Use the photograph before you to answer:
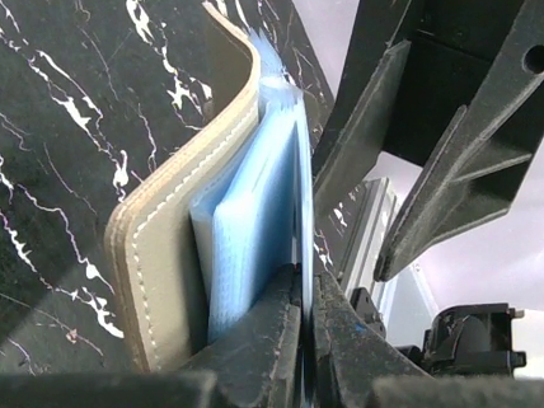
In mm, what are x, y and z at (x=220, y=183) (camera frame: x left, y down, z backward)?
(9, -4, -103)

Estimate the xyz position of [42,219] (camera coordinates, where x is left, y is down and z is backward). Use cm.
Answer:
(10.1, 0.7, -25.2)

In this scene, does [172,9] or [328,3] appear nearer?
[172,9]

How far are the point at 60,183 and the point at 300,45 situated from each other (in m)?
0.345

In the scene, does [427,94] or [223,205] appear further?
[427,94]

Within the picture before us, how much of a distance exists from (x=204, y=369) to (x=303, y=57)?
1.630ft

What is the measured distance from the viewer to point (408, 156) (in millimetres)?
227

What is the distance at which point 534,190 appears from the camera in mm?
621

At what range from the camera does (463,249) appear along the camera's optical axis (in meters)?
0.707

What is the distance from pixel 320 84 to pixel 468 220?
0.402 m

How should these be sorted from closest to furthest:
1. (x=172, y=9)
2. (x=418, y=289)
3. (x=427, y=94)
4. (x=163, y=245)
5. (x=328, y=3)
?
(x=163, y=245), (x=427, y=94), (x=172, y=9), (x=328, y=3), (x=418, y=289)

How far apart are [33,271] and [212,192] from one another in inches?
6.81

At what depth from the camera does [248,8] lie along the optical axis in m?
0.470

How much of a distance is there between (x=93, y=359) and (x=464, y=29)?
212 mm

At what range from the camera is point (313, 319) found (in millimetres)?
107

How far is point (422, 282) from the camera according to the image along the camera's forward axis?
2.399 feet

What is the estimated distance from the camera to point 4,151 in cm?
24.4

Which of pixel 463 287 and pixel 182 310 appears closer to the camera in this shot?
pixel 182 310

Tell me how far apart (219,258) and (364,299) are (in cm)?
46.1

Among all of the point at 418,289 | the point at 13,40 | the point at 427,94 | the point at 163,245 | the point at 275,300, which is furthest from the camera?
the point at 418,289

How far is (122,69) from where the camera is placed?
319 mm

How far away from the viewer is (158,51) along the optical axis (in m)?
0.351

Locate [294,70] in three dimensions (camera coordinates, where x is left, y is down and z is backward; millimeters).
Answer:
(-22, -126, -525)
